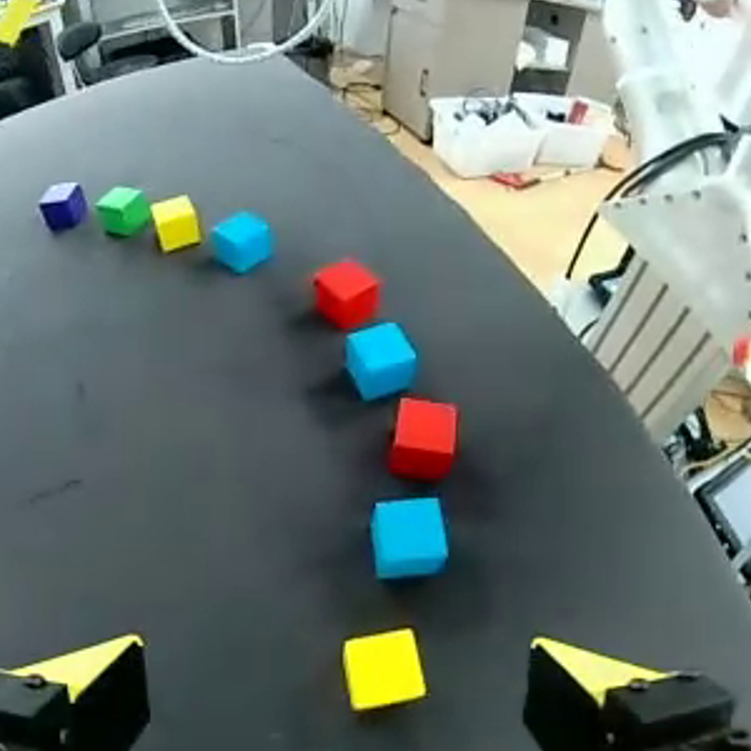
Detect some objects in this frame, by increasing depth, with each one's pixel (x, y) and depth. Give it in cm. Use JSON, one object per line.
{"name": "yellow cube", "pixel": [384, 669], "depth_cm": 21.1}
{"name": "blue cube", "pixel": [409, 536], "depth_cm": 24.1}
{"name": "red cube", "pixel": [424, 441], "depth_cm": 26.6}
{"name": "blue cube", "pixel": [381, 361], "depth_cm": 29.0}
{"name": "red cube", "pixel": [346, 294], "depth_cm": 31.6}
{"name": "blue cube", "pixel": [244, 241], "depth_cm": 34.4}
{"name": "yellow cube", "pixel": [176, 221], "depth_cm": 35.9}
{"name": "green cube", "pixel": [123, 211], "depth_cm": 36.7}
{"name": "purple cube", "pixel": [63, 206], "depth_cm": 37.9}
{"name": "office chair", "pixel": [76, 41], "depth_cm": 142.3}
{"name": "white plastic bin", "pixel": [471, 146], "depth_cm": 165.2}
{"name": "white plastic bin", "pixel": [564, 143], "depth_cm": 174.8}

